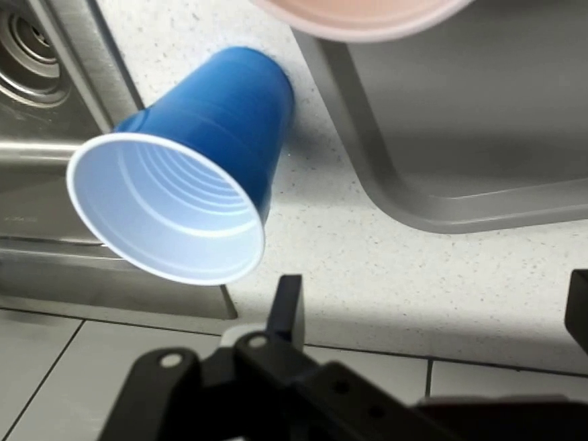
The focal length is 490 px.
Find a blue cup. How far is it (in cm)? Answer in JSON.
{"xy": [170, 178], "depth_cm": 27.1}
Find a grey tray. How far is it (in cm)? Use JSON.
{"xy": [555, 111], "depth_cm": 27.3}
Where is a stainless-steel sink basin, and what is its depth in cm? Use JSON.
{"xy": [21, 86], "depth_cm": 52.7}
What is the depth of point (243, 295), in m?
0.478
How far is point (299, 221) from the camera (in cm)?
38.5
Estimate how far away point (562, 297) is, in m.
0.387
